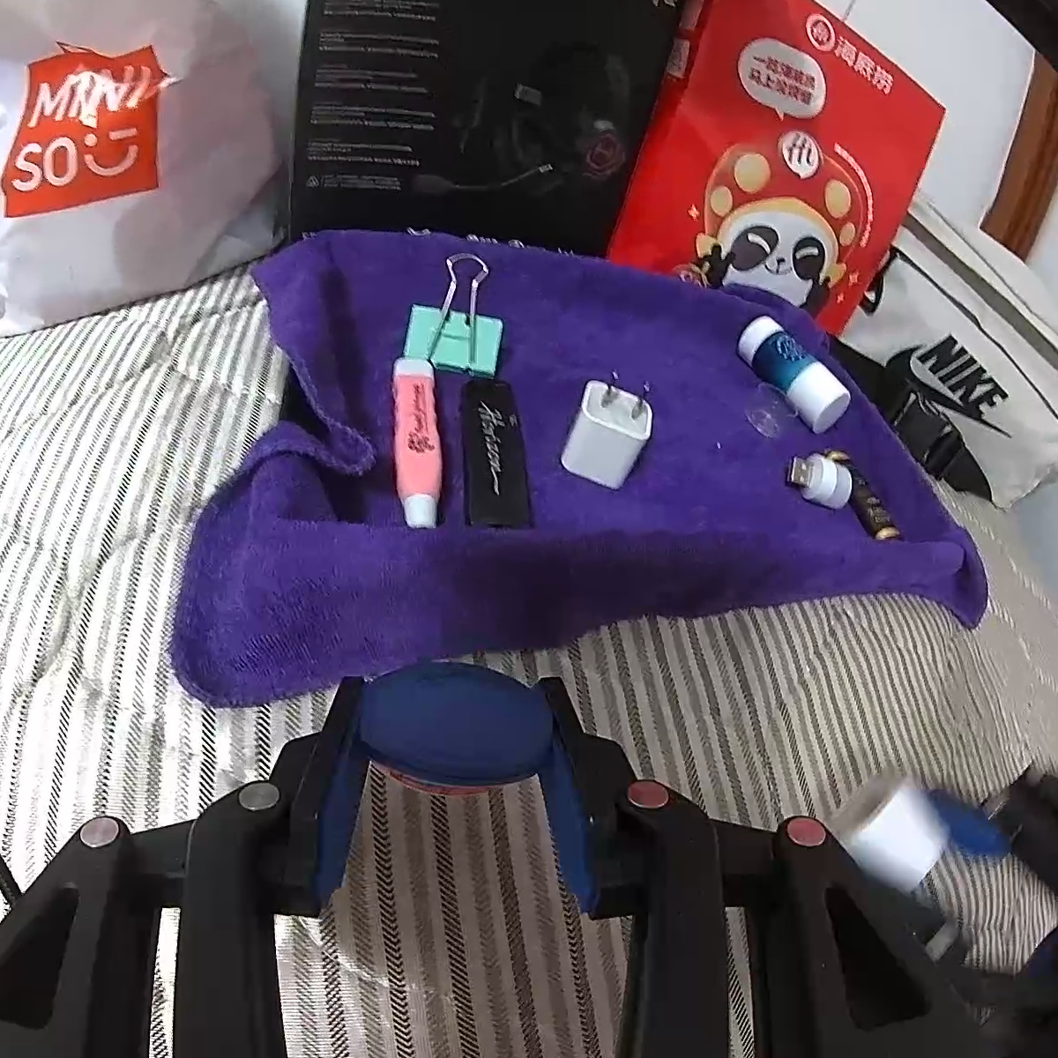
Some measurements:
Q: Would a gripper nudging the brown tube straight to the image's vertical midline push it left or right?
A: left
Q: If the brown tube were pushed sideways toward the image's nearest edge, would it go right or left?
A: right
Q: If a spotlight crossed the photo starting at the right edge, would it light the purple towel at (309,584) before or after lighting the centre?
A: after
Q: Which way should I slide the picture under the crop box to centre the purple towel at (309,584), right or left?
A: right
